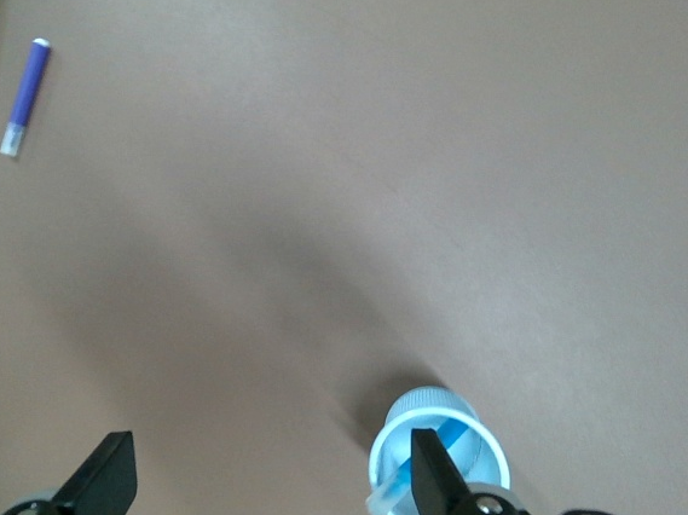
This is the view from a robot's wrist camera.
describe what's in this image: A wrist-camera view of a plain greyish-beige surface with a blue marker-like stick with a pale end at the upper left, and a light blue cup by the black gripper fingers at the bottom.
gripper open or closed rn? It's open, with the two black fingers spread well apart.
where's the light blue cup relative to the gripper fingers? It's at the right-hand finger, which overlaps the cup's opening in the view.
How far is the cup seen at (480,461) from the end of the gripper fingers? Report lengths in m. Roughly is fine. 0.27 meters
